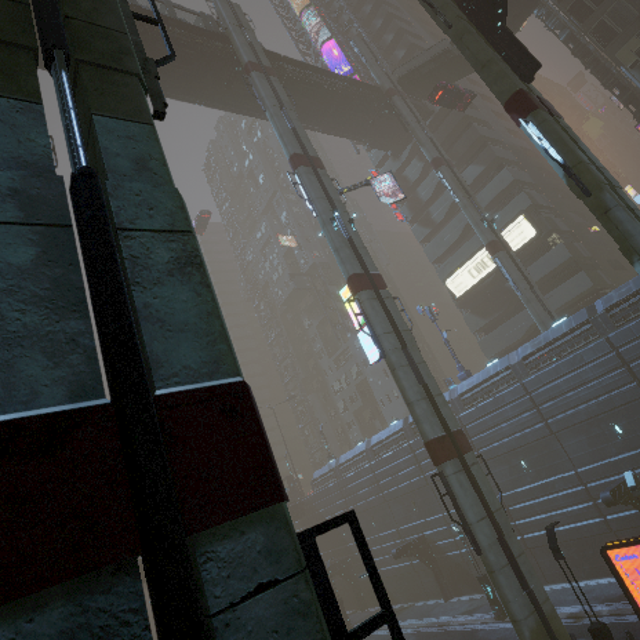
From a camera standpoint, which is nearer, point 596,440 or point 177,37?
point 596,440

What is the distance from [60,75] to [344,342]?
64.2m

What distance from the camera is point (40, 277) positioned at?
11.9 feet

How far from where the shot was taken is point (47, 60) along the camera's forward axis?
517 centimetres

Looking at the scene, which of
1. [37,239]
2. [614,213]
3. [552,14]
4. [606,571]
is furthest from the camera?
[552,14]

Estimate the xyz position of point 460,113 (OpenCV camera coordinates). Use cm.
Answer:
(1413, -2085, 4485)

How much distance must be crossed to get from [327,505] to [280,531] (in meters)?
48.2

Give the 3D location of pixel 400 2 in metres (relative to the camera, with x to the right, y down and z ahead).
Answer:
(10.28, -40.63, 56.59)

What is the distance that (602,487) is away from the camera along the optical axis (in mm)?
26013

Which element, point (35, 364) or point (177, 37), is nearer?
point (35, 364)

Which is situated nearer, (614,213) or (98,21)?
(98,21)

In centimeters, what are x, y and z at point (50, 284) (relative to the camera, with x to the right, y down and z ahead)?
(-224, -29, 363)

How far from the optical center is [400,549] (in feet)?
116

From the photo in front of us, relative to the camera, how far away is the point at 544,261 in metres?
39.2

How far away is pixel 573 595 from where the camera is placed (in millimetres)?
25846

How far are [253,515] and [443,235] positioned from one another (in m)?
47.3

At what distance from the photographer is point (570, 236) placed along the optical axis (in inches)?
1620

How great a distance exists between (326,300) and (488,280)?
32.1 m

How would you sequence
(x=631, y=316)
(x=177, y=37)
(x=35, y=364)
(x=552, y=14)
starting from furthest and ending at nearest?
1. (x=552, y=14)
2. (x=177, y=37)
3. (x=631, y=316)
4. (x=35, y=364)

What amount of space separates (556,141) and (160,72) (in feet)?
95.6

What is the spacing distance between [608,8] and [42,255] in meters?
44.8

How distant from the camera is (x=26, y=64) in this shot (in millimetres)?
4934

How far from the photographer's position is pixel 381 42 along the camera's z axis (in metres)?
52.5
